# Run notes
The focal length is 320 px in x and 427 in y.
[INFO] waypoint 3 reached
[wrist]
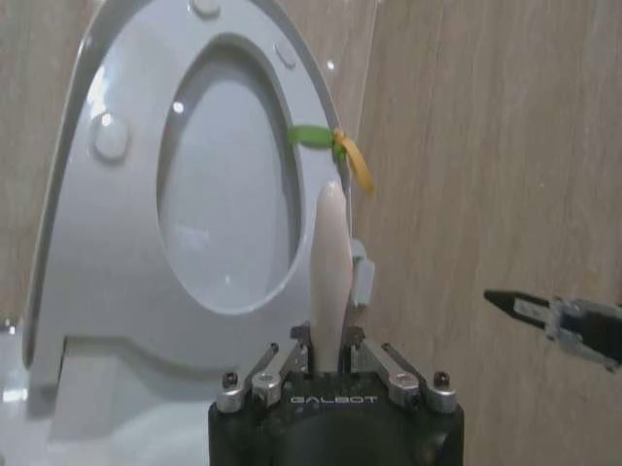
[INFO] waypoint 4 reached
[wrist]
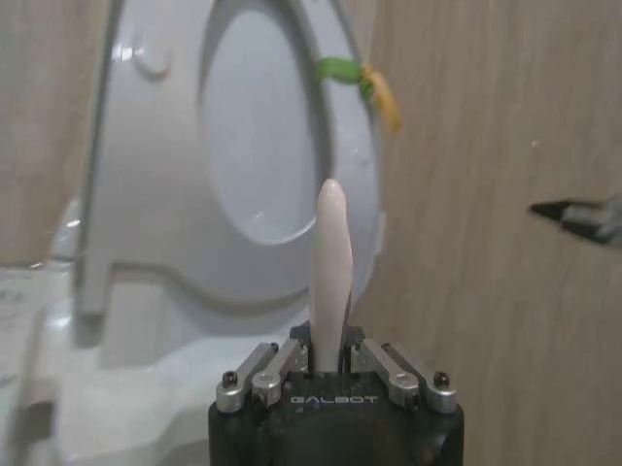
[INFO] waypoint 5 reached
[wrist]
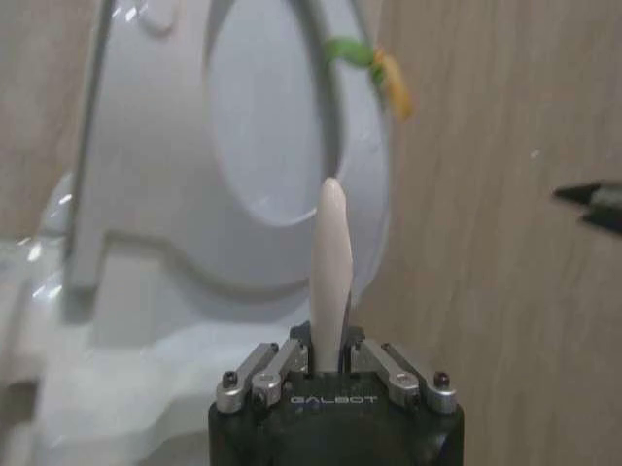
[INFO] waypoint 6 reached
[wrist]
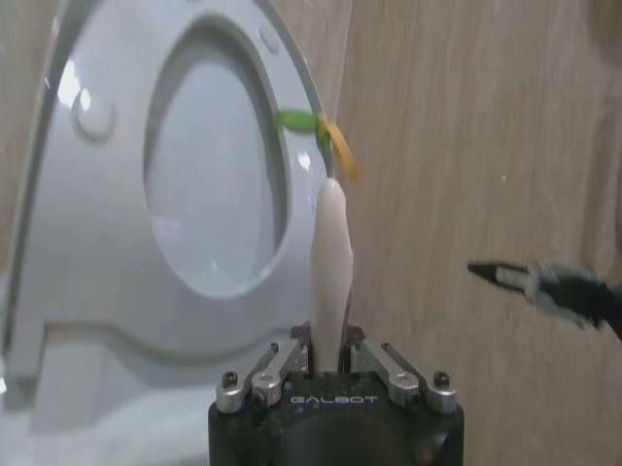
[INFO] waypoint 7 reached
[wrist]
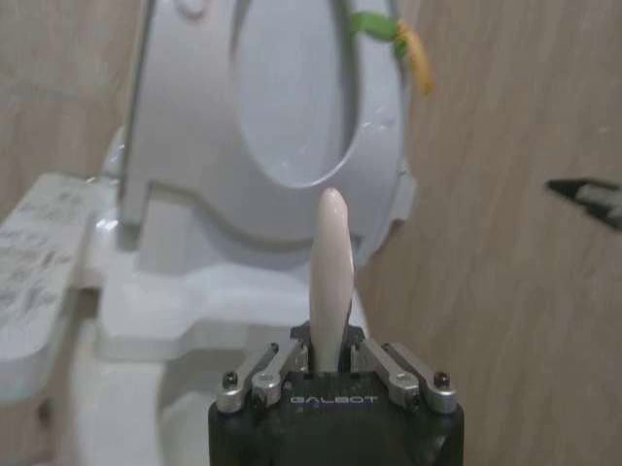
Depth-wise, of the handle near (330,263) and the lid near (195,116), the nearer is the handle.
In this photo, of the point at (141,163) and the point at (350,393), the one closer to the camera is the point at (350,393).
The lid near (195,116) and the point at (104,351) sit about twenty-one centimetres from each other.
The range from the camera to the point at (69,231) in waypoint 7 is thirty-three centimetres.
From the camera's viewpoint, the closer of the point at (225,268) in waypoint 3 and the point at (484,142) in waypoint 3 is the point at (225,268) in waypoint 3.
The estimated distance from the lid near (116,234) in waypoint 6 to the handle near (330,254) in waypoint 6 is twenty-six centimetres.
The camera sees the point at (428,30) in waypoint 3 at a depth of seventy-eight centimetres.
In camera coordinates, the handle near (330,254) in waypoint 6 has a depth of sixteen centimetres.
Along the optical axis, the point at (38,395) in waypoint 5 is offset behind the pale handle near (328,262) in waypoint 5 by ten centimetres.
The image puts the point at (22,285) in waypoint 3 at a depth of fifty-seven centimetres.
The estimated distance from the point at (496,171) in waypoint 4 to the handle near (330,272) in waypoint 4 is sixty-two centimetres.
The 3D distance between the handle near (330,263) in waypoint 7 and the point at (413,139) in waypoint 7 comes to seventy-seven centimetres.
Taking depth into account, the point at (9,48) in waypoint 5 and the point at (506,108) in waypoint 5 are eighty-eight centimetres apart.
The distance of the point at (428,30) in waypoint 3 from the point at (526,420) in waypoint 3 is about sixty-seven centimetres.
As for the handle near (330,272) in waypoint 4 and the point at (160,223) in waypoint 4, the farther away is the point at (160,223) in waypoint 4.
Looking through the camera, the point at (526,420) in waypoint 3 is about fifty-three centimetres away.
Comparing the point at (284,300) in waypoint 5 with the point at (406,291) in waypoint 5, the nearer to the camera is the point at (284,300) in waypoint 5.
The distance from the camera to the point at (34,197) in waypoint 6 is twenty-eight centimetres.
